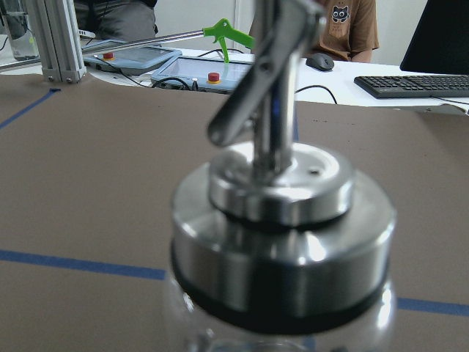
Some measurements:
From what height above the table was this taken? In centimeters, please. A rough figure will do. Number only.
22

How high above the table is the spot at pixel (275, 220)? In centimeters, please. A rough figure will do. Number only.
11

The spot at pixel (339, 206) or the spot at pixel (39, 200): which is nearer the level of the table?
spot at pixel (39, 200)

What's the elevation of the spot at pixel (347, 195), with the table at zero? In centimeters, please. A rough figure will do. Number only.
12

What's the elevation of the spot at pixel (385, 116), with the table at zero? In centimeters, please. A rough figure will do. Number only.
0

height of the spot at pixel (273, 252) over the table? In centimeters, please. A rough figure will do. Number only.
11

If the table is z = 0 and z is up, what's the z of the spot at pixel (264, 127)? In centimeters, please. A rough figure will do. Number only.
14

